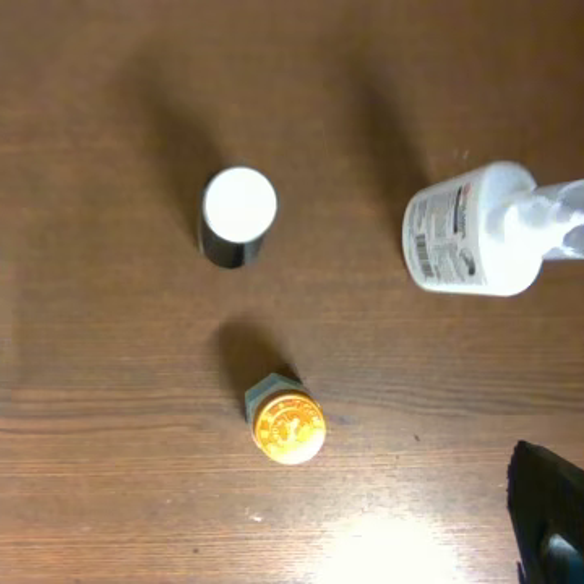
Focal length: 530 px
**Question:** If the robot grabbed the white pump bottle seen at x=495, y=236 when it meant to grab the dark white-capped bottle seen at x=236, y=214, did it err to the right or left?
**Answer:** right

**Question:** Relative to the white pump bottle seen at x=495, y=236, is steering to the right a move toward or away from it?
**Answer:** toward

